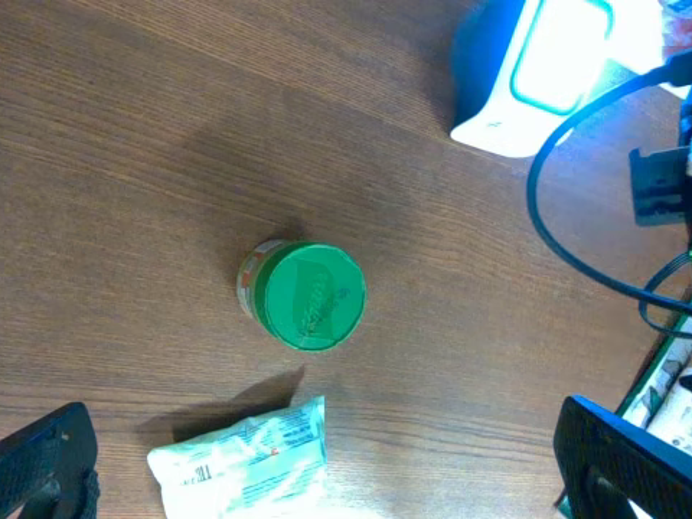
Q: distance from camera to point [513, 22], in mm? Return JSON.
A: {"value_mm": 347}
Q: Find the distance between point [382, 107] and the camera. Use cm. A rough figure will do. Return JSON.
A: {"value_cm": 38}
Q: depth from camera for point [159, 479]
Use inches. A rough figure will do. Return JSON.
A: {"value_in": 12}
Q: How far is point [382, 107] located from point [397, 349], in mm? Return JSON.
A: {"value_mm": 203}
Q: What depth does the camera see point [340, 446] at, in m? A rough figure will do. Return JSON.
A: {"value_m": 0.39}
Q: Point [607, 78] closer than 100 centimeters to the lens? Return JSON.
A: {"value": true}
